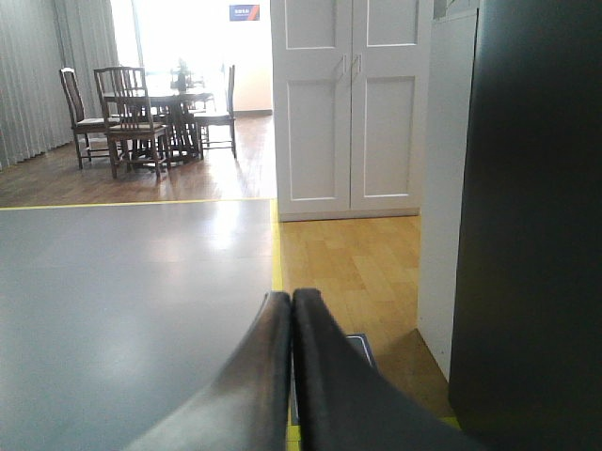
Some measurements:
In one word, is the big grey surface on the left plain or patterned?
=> Plain
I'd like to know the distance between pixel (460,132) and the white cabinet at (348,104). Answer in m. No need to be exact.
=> 1.4
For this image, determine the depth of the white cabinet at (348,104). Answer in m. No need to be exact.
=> 2.6
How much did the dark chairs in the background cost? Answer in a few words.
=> Can't tell from the photo.
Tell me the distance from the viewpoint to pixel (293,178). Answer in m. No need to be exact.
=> 2.7
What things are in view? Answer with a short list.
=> Table, chairs, white cabinet, curtain, grey surface, dark gripper
